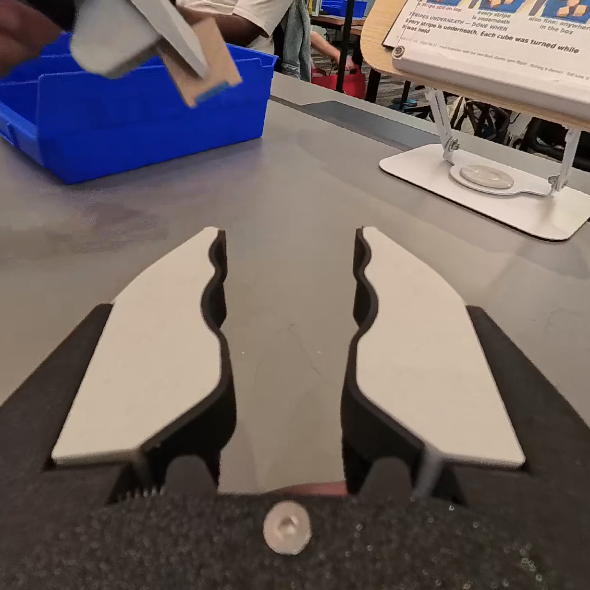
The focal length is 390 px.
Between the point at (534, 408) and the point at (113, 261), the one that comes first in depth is the point at (534, 408).
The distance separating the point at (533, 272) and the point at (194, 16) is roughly 113.1cm.
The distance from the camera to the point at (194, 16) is 101.1cm.
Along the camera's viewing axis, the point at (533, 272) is 33.2cm out.
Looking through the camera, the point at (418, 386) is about 7.5cm away.
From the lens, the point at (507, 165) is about 53.1cm away.
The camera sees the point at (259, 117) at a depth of 49.4cm.
